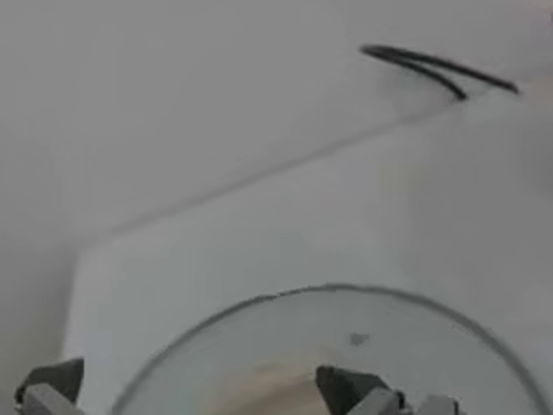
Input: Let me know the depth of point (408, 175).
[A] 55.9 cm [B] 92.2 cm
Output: A
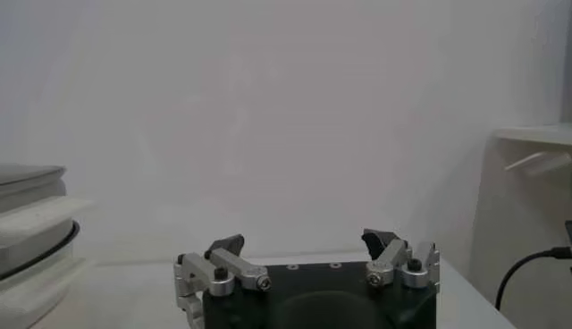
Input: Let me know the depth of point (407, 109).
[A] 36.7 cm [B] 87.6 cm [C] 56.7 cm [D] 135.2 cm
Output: C
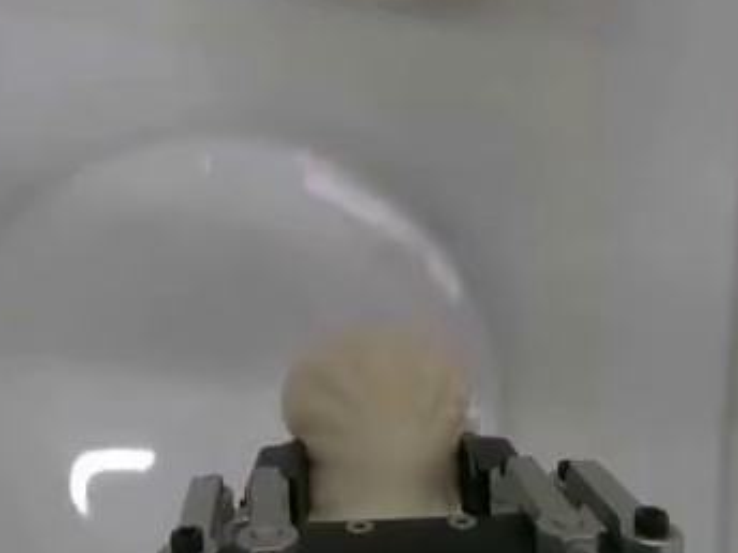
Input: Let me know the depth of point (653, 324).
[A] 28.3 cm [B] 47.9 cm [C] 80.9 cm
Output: B
